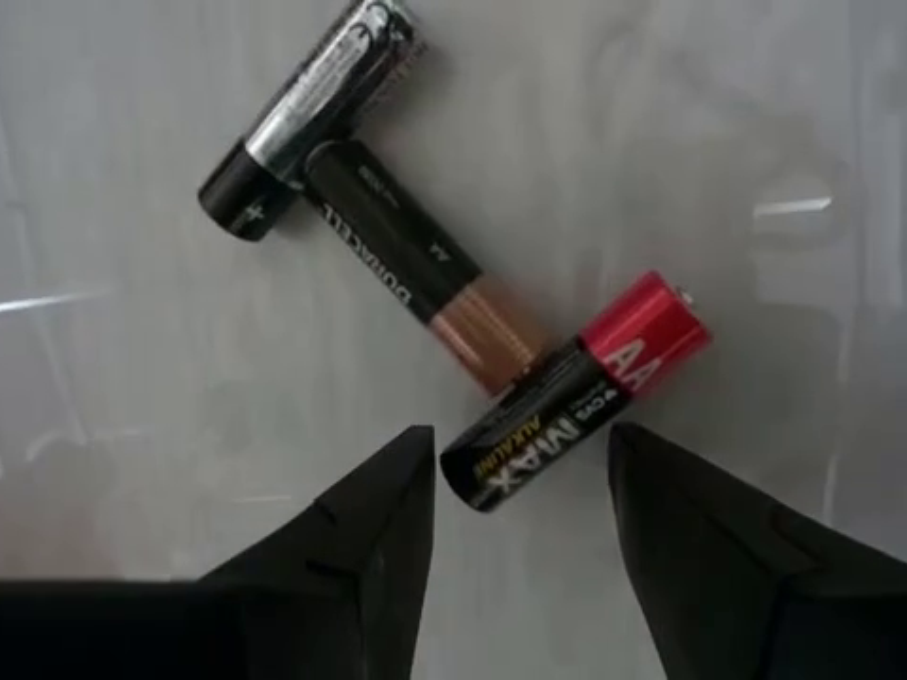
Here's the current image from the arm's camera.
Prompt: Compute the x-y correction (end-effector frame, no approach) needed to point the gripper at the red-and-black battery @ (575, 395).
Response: right 7 mm, then up 16 mm

